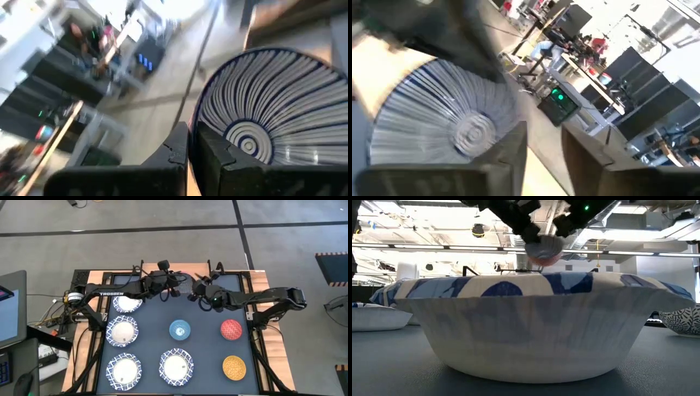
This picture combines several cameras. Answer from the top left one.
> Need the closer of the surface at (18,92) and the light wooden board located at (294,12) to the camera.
That's the light wooden board located at (294,12).
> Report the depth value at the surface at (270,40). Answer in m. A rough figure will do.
Around 0.50 metres.
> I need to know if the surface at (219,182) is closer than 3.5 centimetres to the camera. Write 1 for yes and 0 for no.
0
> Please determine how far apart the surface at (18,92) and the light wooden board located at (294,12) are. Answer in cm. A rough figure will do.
The distance is about 337 centimetres.
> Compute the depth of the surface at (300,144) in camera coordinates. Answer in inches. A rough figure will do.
5 inches or so.
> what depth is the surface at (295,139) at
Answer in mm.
About 140 millimetres from the camera.
